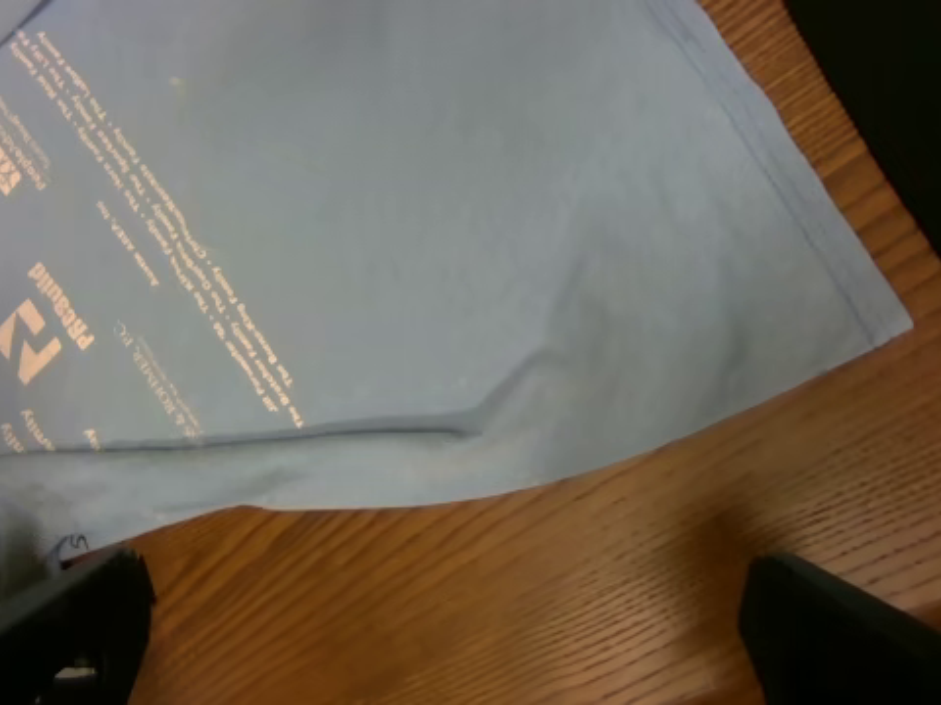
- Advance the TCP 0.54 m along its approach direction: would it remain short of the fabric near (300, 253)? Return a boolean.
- False
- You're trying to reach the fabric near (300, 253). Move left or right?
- I'm going with left.
